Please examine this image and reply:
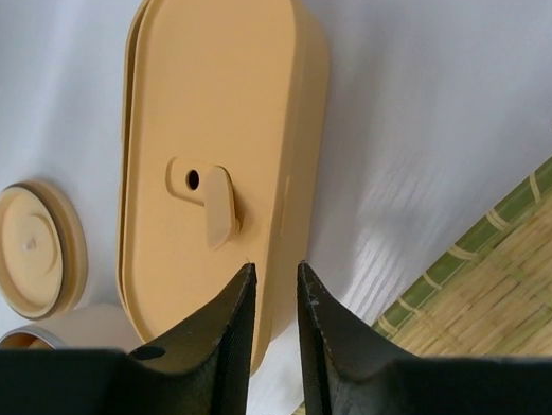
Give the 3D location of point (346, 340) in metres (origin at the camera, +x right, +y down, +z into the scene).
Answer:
(0.014, 0.026, 0.081)

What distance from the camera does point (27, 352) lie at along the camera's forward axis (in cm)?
3.5

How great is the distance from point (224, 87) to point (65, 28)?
7.66 inches

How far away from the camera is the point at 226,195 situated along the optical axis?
0.18 metres

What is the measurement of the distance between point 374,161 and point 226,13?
9.4 cm

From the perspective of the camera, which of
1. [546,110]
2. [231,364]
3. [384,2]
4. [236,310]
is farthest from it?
[384,2]

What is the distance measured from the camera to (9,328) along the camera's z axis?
380mm

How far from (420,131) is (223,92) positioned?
0.294 ft

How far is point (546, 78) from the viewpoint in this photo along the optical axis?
0.527ft

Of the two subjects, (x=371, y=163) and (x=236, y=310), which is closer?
(x=236, y=310)

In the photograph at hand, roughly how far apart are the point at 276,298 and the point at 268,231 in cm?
3.2

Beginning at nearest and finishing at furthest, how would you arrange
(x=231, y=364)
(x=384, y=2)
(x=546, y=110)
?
(x=231, y=364) → (x=546, y=110) → (x=384, y=2)

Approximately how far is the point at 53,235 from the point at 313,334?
285 millimetres

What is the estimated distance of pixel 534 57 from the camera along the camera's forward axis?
162 mm

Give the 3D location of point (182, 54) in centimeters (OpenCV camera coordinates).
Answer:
(-4.3, -7.1, 19.5)

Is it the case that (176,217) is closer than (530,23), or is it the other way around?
(530,23)

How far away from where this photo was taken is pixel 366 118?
0.651ft

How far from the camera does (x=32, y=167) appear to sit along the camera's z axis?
0.34 meters

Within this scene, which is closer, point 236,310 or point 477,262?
point 236,310

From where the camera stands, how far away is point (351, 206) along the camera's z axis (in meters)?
0.21

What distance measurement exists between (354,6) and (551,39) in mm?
85

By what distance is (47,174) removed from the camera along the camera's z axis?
33.0 cm

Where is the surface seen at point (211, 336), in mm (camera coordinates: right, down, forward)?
(-13, 26, 83)
